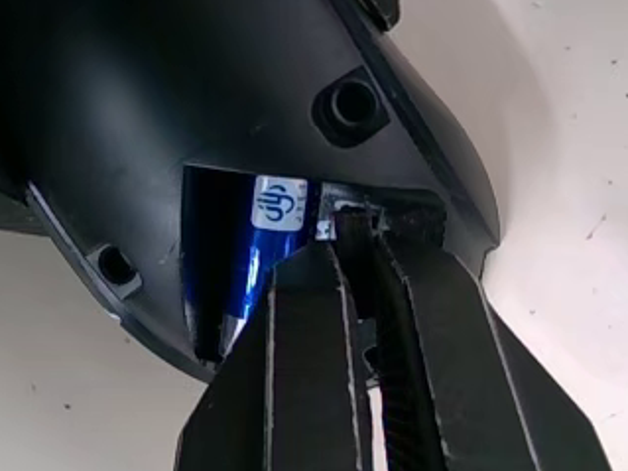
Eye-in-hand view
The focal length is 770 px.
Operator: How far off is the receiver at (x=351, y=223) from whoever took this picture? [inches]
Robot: Approximately 4.1 inches.
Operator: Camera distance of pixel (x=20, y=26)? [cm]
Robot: Around 10.6 centimeters.
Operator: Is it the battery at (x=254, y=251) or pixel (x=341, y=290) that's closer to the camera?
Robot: Closer: pixel (x=341, y=290)
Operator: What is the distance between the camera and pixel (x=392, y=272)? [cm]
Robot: Around 9.2 centimeters.
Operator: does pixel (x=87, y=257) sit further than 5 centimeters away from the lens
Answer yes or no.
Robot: Yes.
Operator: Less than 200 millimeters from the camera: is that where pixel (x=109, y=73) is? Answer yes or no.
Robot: Yes.
